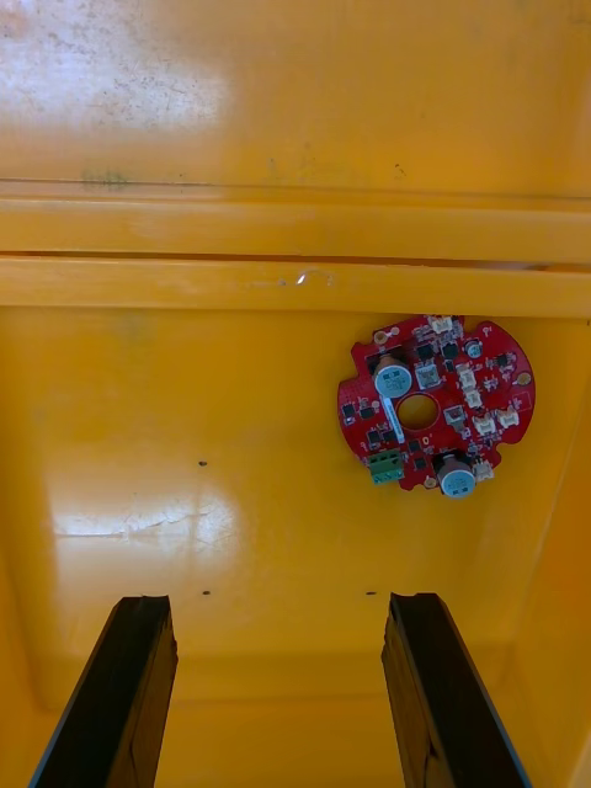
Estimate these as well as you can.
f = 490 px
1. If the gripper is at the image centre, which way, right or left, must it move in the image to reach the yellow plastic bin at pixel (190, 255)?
left
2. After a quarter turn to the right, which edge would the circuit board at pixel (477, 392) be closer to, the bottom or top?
bottom
